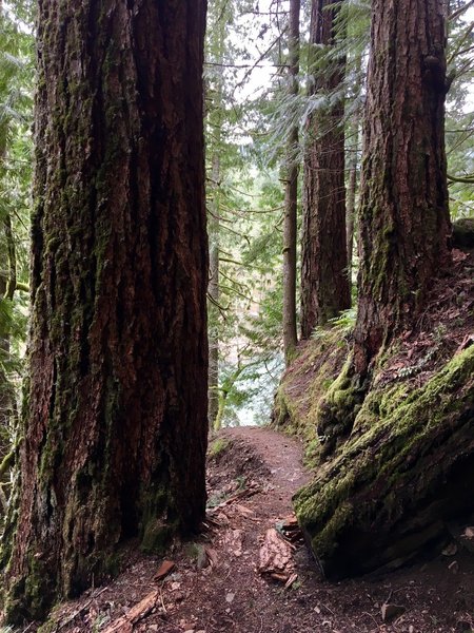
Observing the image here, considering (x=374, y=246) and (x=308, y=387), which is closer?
(x=374, y=246)

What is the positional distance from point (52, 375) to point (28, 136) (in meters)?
6.27

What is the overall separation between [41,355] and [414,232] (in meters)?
2.99

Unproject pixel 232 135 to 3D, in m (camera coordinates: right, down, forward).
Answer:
(-0.10, -3.74, 8.95)

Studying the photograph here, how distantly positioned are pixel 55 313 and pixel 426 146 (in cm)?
329

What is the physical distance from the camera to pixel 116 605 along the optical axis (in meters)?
2.17

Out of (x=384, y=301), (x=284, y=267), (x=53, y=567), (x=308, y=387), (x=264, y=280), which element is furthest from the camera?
(x=264, y=280)

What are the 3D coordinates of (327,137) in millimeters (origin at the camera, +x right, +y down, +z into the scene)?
(1508, -2990, 7230)

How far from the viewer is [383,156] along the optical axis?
12.5 ft

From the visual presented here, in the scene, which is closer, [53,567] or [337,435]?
[53,567]

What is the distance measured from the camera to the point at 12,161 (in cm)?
545

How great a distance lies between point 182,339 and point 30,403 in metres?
0.96

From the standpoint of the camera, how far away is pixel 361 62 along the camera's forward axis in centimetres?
628

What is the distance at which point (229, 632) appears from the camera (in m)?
2.02

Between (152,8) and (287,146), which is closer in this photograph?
(152,8)

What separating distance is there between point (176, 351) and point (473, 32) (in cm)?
574

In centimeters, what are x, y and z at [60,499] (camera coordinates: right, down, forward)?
(-97, 101, 238)

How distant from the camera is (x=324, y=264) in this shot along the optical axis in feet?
24.0

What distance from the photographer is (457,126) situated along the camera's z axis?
7.12 m

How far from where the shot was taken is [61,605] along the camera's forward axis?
229cm

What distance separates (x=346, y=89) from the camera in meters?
5.75

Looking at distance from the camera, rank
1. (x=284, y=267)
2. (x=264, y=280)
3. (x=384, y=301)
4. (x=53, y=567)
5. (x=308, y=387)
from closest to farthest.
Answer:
1. (x=53, y=567)
2. (x=384, y=301)
3. (x=308, y=387)
4. (x=284, y=267)
5. (x=264, y=280)

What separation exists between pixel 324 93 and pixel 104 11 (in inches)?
191
